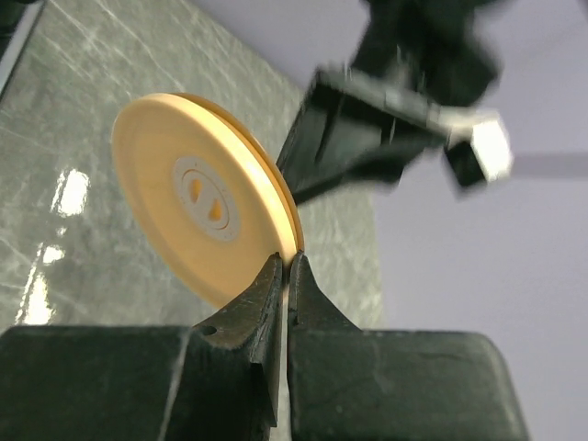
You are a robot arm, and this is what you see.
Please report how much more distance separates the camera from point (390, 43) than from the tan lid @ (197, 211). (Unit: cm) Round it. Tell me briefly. Depth difference is 9 cm.
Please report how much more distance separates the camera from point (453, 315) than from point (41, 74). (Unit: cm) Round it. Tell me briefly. Depth difference is 30 cm.
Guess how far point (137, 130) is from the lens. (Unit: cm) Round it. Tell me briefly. It's about 16 cm away.
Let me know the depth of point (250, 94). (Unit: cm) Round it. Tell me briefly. I'd estimate 65 cm.
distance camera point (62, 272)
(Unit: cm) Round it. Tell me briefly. Maybe 35 cm.
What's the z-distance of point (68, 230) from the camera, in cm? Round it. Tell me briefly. 36 cm.
